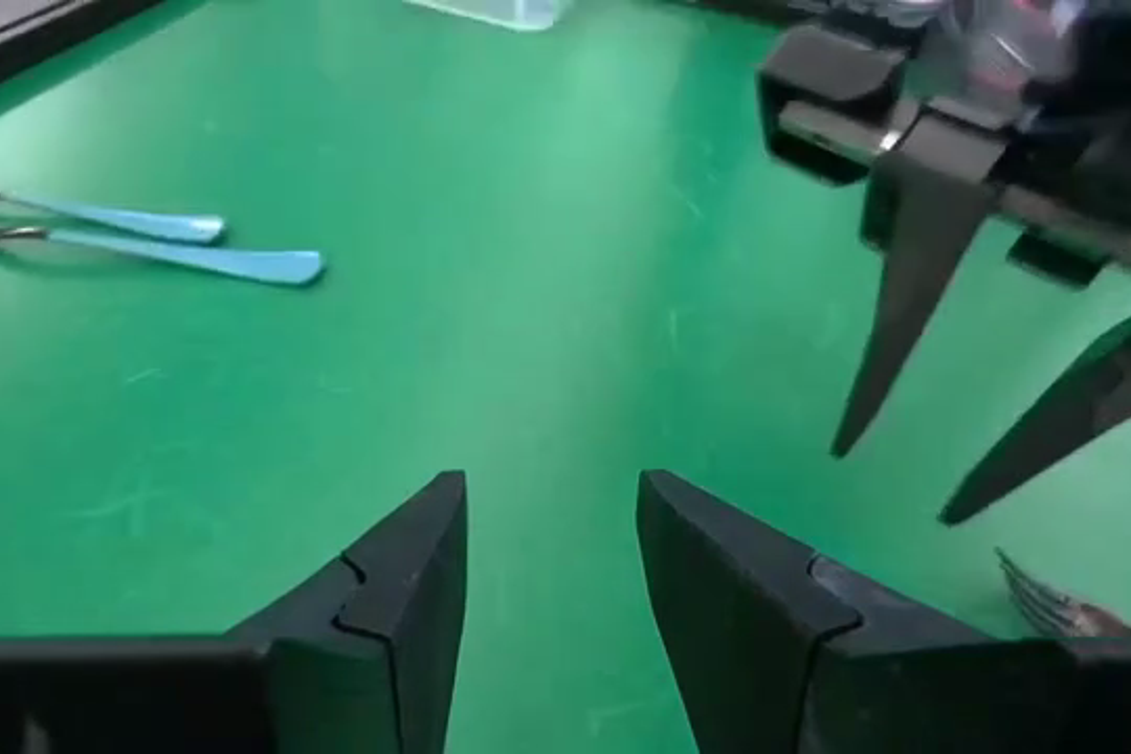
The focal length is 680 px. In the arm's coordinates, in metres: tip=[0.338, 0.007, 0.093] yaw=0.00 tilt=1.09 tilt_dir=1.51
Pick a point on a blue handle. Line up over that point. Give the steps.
Blue handle: at (287, 269)
Where the gripper would land: (490, 698)
Gap right in the picture ≈ -0.087 m
Gap up in the picture ≈ 0.167 m
Picture right, in the arm's axes = (cos(yaw), sin(yaw)) = (cos(0.00), sin(0.00)) = (1.000, 0.000)
Picture up, in the arm's axes = (-sin(yaw), cos(yaw)) = (0.000, 1.000)
Move = gap right * picture right + gap up * picture up = -0.087 * (1.000, 0.000) + 0.167 * (0.000, 1.000) = (-0.087, 0.167) m
Goal = tip + move = (0.338, 0.007) + (-0.087, 0.167) = (0.251, 0.174) m
Length of the move = sqrt((-0.087)^2 + 0.167^2) = 0.188 m
Lined up to begin with (within 0.02 m)? 0.188 >= 0.02, so no
